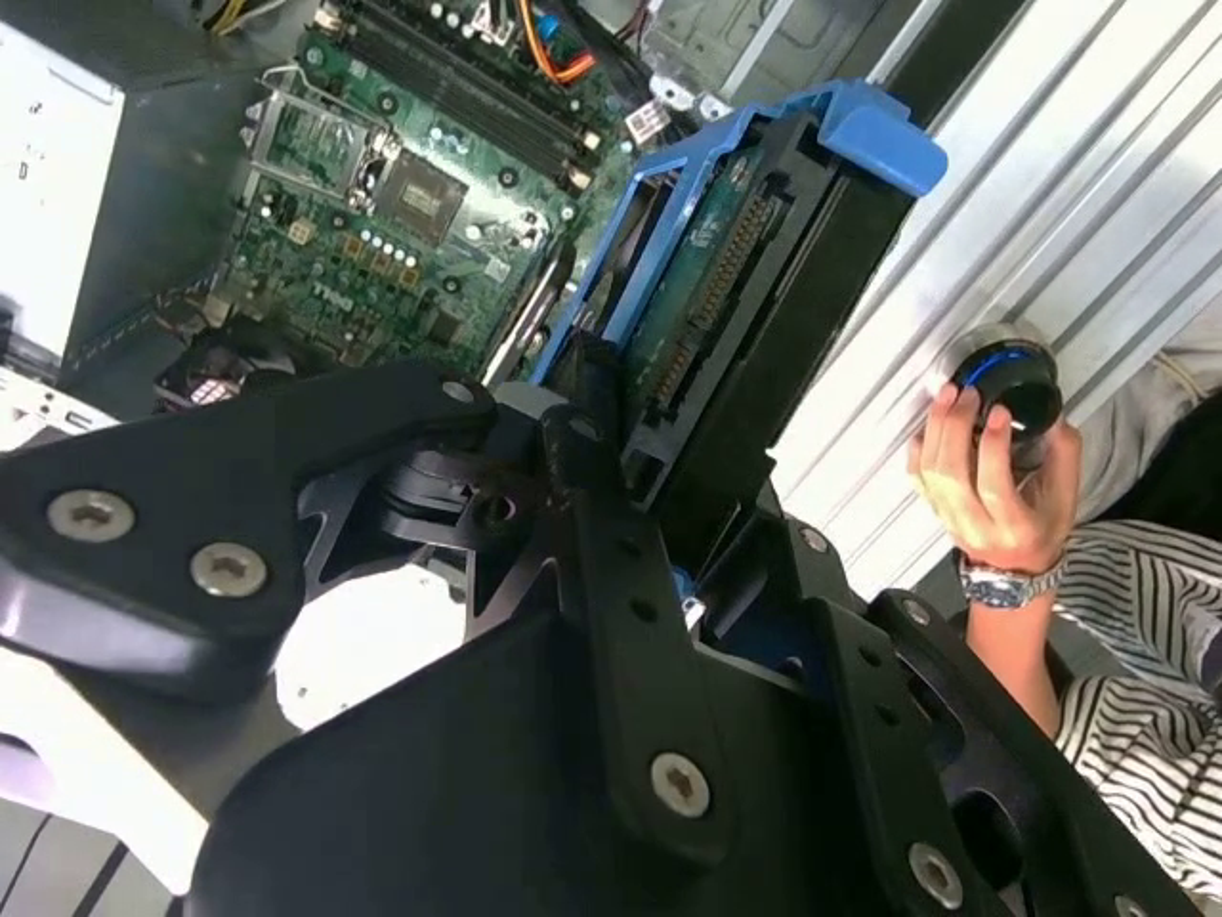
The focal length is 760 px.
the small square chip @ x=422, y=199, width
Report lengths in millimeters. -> 42
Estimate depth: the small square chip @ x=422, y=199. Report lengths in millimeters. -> 437
